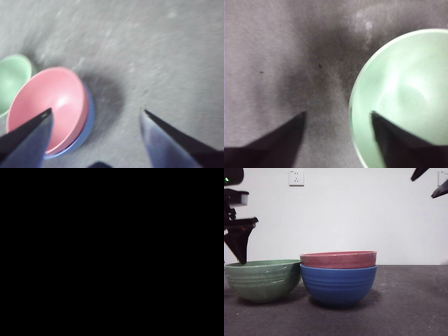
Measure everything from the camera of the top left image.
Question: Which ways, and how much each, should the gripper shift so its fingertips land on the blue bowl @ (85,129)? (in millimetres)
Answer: 17 millimeters left, then 115 millimeters down, then 134 millimeters forward.

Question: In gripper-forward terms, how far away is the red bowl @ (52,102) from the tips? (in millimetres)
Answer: 226 millimeters.

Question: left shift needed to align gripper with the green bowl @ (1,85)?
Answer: Yep.

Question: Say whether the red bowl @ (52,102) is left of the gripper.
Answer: Yep.

